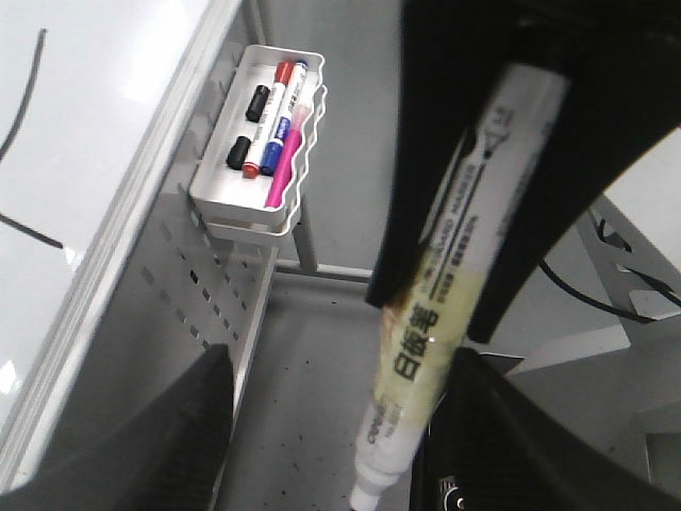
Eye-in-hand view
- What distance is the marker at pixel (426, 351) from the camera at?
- 13.2 centimetres
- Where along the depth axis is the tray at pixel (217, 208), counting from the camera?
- 46.4 centimetres
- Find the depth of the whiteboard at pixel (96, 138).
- 28.6 centimetres
